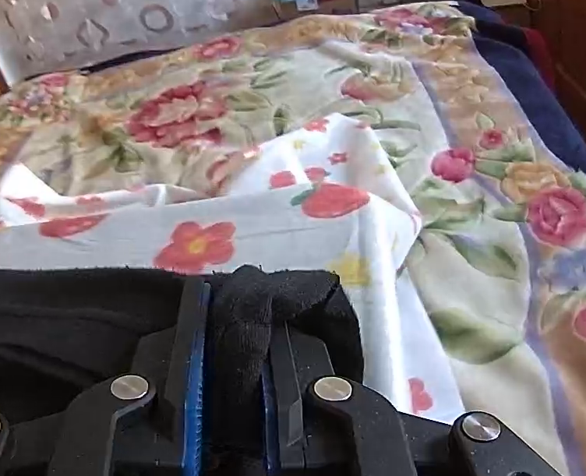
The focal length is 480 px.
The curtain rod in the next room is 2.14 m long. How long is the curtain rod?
2.14 m

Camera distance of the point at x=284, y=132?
90.7 centimeters

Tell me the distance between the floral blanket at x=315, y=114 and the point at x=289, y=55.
29.6 centimeters

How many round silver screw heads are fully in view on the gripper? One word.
Three

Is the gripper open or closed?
Closed on black fabric

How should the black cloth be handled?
Grip it firmly near its edge and move it slowly so it doesn't bunch up.

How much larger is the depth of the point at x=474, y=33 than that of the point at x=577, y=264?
51.3 centimeters

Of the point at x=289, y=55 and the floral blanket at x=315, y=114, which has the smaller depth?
the floral blanket at x=315, y=114

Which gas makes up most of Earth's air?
Nitrogen

